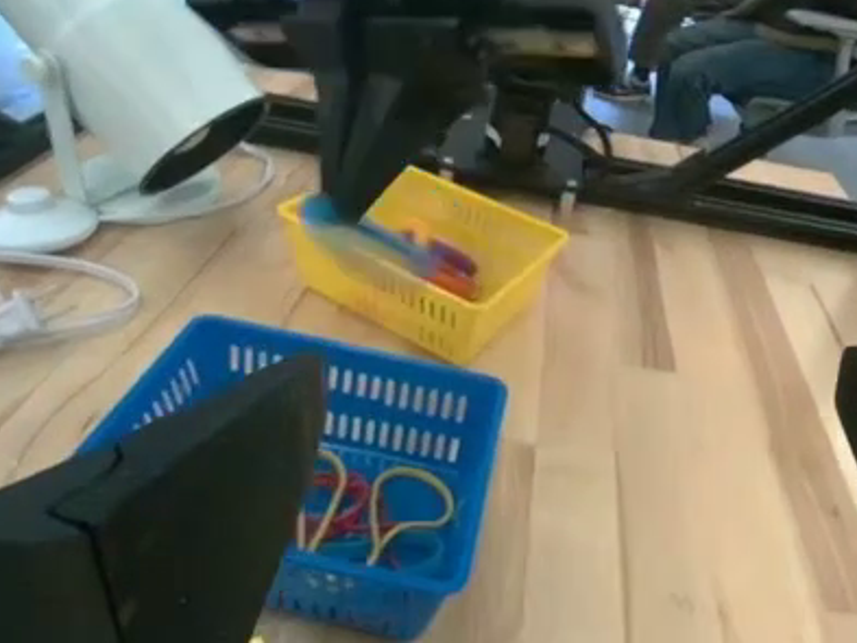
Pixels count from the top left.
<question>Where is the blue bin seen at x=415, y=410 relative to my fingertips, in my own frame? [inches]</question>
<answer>2.6 inches left / 5.1 inches down / 7.8 inches forward</answer>
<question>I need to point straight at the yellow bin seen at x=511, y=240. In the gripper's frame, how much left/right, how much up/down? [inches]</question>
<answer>0.9 inches left / 3.9 inches down</answer>
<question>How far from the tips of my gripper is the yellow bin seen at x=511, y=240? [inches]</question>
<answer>14.8 inches</answer>
